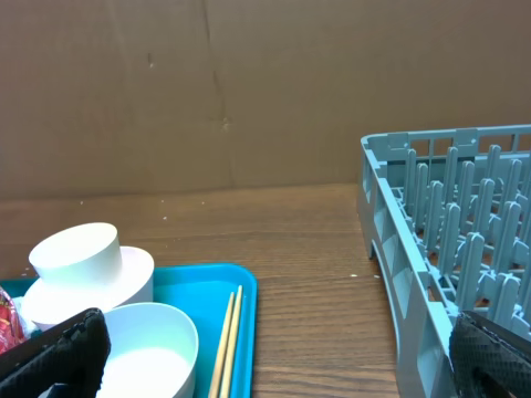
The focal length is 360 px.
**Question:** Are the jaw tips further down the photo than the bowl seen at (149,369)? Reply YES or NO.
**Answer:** NO

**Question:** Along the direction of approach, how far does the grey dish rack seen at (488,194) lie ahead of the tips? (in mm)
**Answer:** 276 mm

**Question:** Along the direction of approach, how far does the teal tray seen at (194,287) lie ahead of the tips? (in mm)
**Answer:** 251 mm

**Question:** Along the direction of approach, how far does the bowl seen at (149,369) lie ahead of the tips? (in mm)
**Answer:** 141 mm

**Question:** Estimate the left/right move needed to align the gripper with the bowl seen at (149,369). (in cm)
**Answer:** Left 10.9 cm

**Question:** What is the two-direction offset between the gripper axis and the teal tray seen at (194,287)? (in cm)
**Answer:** Left 9.6 cm and down 18.8 cm

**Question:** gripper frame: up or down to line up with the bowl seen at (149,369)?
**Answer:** Down

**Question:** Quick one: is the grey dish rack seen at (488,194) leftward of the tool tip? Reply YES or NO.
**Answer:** NO

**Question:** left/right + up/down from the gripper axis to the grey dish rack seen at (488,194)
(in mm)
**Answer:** Right 222 mm and down 83 mm

